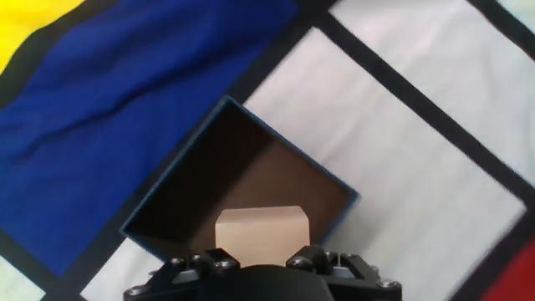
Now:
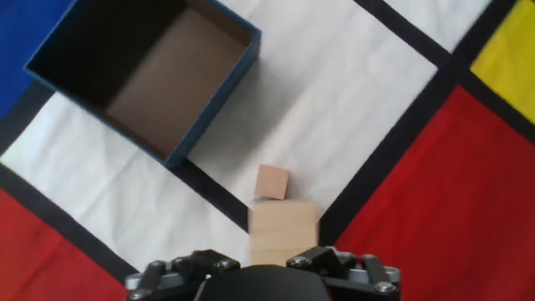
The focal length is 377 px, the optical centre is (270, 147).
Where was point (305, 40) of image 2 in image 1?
[327, 123]
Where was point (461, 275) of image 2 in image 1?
out of view
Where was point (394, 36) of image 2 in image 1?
[408, 110]
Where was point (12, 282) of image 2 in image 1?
out of view
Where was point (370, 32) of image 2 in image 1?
[385, 109]
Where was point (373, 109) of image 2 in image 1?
[395, 180]
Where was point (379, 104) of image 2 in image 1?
[401, 175]
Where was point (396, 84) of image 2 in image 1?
[414, 154]
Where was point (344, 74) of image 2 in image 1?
[365, 150]
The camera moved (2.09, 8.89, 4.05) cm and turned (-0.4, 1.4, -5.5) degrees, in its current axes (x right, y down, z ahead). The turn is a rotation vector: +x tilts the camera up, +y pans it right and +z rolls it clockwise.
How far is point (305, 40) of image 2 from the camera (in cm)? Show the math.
Same point in image 1: (327, 123)
Lens distortion: small
Without the rotation = (327, 123) rotated by (0.4, -1.4, 5.5) degrees = (320, 126)
Disparity in y = 126 − 40 = 86 px
Pixels from centre = 126 − 147 = -21 px
Depth = (focal length × move down − pixels from centre × move ahead) ÷ disparity = (377 × 8.89 − (-21) × 4.05) ÷ 86 = (3351.53 − (-85.05)) ÷ 86 = 3436.58 ÷ 86 = 40.0 cm
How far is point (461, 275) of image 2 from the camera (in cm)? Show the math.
Same point in image 1: out of view, so can't triangulate
Depth by eye ≈ 40.2 cm
